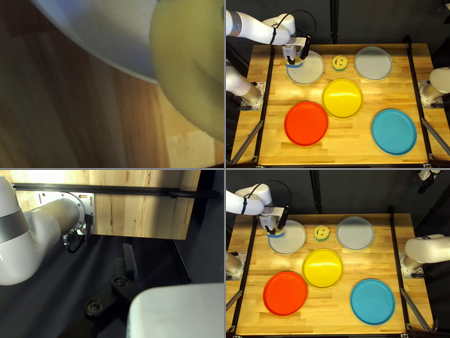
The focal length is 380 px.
1. For the log: distance between the surface at column 62, row 77 and the yellow-and-blue smiling-face sponge at column 197, row 46?
3.8 inches.
2. For the log: distance between the surface at column 42, row 152 and the surface at column 45, row 6?
4.6 inches.
3. For the log: distance between the surface at column 113, row 140 and the surface at column 61, row 13?
4.2 inches.
4. For the log: distance between the surface at column 219, row 54 and the surface at column 148, row 23?
2.5 inches.
5. From this vantage point, how far off is the yellow-and-blue smiling-face sponge at column 197, row 46?
6.0 inches.
6. From the camera, how far is the surface at column 45, row 6?
6.9 inches.
7. What's the camera's distance to the surface at column 219, row 54?
5.9 inches.
